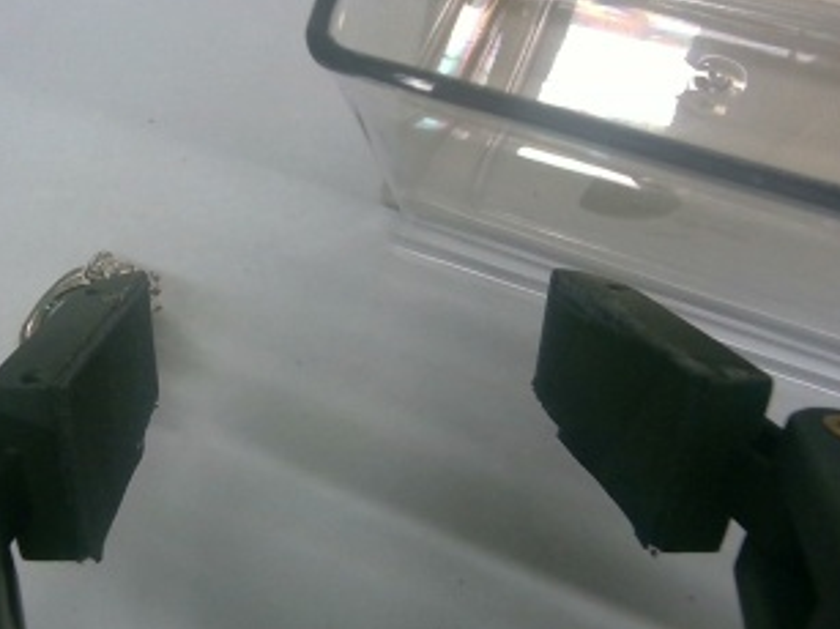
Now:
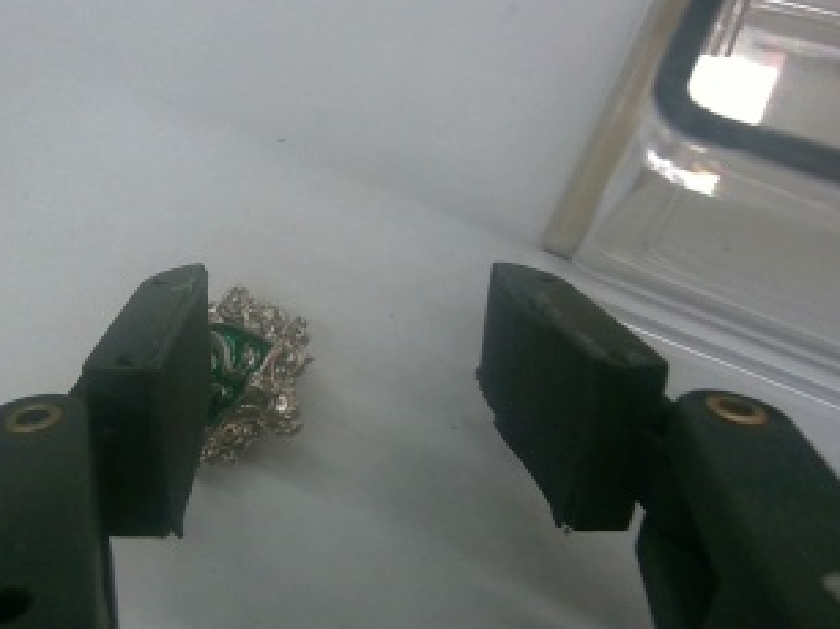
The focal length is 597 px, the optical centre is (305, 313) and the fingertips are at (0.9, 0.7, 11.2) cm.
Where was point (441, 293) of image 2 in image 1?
[293, 248]
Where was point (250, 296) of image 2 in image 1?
[112, 259]
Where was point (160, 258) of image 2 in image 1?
[36, 232]
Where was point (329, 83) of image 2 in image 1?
[196, 65]
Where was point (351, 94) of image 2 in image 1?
[216, 74]
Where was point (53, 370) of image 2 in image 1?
out of view
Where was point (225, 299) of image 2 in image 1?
[92, 263]
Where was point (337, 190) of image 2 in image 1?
[201, 161]
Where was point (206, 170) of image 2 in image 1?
[81, 150]
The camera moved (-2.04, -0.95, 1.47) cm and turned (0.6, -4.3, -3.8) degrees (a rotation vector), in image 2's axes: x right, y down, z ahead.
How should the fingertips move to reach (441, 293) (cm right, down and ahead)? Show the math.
Same point in image 1: (293, 248)
Lens distortion: small
Corrected for the turn = (293, 248) rotated by (-0.6, 4.3, 3.8) degrees = (342, 255)
Disparity in x = 342 - 441 = -99 px
Pixels from centre = 342 - 305 = 37 px
Depth = (focal length * move right - pixels from centre * move ahead) / disparity = (597 * (-2.04) - 37 * 1.47) / (-99) = (-1217.88 - 54.39) / (-99) = -1272.27 / (-99) = 12.9 cm
Right of the camera = (x - centre x) * depth / focal length = (441 - 305) * 12.9 / 597 = 2.9 cm
Down from the camera = (y - centre y) * depth / focal length = (293 - 313) * 12.9 / 597 = -0.4 cm
From the fingertips = (right, down, depth) - fingertips = (2.9, -0.4, 12.9) - (0.9, 0.7, 11.2) = (2.0, -1.1, 1.7) cm
If I closed now, would that point be between the fingertips? no
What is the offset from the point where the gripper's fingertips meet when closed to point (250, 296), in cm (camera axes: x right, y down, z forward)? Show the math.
Same point in image 1: (112, 259)
Lens distortion: small
Corrected for the turn = (112, 259) rotated by (-0.6, 4.3, 3.8) degrees = (164, 255)
Disparity in x = 164 - 250 = -86 px
Pixels from centre = 164 - 305 = -141 px
Depth = (focal length * move right - pixels from centre * move ahead) / disparity = (597 * (-2.04) - (-141) * 1.47) / (-86) = (-1217.88 - (-207.27)) / (-86) = -1010.61 / (-86) = 11.8 cm
Right of the camera = (x - centre x) * depth / focal length = (250 - 305) * 11.8 / 597 = -1.1 cm
Down from the camera = (y - centre y) * depth / focal length = (296 - 313) * 11.8 / 597 = -0.3 cm
From the fingertips = (right, down, depth) - fingertips = (-1.1, -0.3, 11.8) - (0.9, 0.7, 11.2) = (-2.0, -1.0, 0.6) cm
If I closed now, would that point be between the fingertips? maybe
